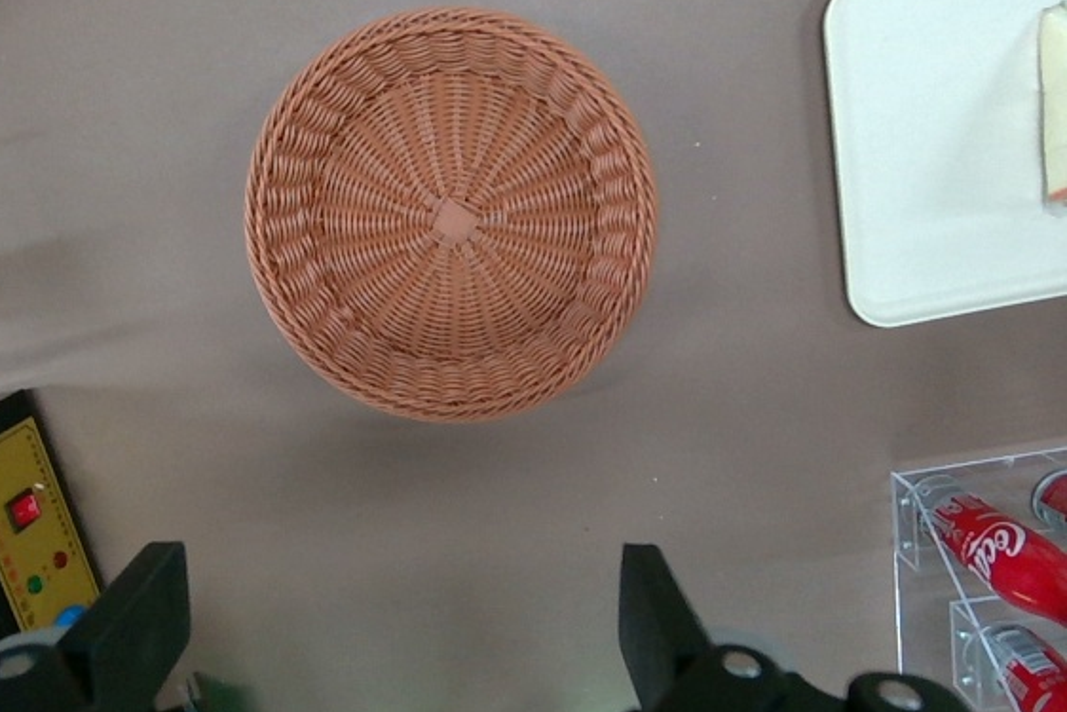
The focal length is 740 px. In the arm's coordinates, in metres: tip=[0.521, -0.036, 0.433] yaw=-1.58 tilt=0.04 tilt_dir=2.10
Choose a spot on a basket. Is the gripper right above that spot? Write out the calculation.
Basket: at (450, 215)
Going straight down, the gripper lands at: (465, 285)
Gap right in the picture: about -0.011 m
Gap up in the picture: about 0.055 m
Picture right, in the arm's axes = (cos(yaw), sin(yaw)) = (cos(-1.58), sin(-1.58)) = (-0.009, -1.000)
Picture up, in the arm's axes = (-sin(yaw), cos(yaw)) = (1.000, -0.009)
Move = gap right * picture right + gap up * picture up = -0.011 * (-0.009, -1.000) + 0.055 * (1.000, -0.009) = (0.055, 0.011) m
Target = tip + move = (0.521, -0.036) + (0.055, 0.011) = (0.576, -0.025) m
Length of the move = sqrt(0.055^2 + 0.011^2) = 0.056 m
Lined up (within 0.02 m)? 0.056 >= 0.02, so no
